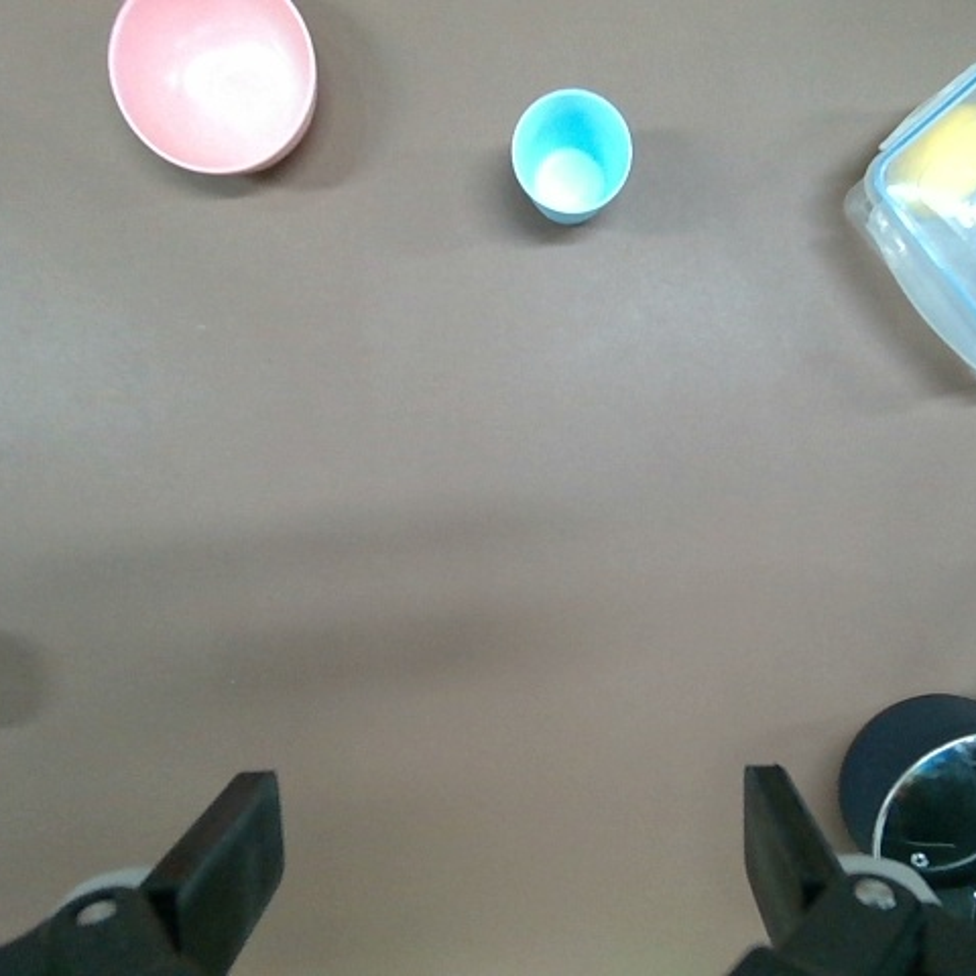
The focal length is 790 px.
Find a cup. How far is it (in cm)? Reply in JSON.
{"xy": [570, 151], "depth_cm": 57.1}
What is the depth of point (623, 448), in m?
0.603
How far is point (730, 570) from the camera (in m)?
0.615
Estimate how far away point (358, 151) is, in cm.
57.5
